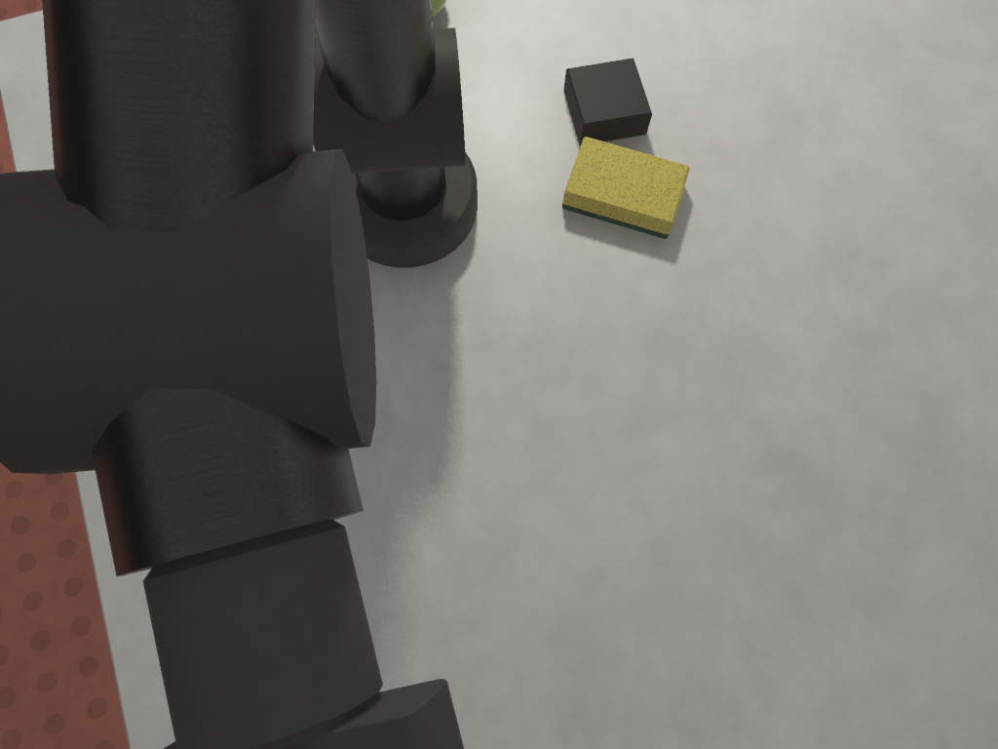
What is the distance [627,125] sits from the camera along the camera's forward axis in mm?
685

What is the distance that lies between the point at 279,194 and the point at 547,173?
19.92 inches

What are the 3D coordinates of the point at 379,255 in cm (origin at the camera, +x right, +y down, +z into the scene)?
(-9.3, -9.3, 63.8)

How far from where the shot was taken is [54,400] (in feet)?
0.678

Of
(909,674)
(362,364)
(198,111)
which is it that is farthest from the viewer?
(909,674)

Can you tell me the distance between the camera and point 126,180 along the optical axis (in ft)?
0.659

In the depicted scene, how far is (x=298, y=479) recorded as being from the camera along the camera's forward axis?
0.703ft

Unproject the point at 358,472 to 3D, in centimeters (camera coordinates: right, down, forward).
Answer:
(-10.3, 7.2, 59.8)

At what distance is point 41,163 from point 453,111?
1.293ft

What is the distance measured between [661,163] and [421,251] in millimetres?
210

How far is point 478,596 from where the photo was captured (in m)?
0.569

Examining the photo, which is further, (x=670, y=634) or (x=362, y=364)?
(x=670, y=634)

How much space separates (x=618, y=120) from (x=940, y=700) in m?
0.490

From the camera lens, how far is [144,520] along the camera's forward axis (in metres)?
0.206

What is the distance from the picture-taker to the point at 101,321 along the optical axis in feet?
0.659

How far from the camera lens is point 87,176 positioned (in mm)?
204

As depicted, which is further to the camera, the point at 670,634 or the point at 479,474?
the point at 479,474
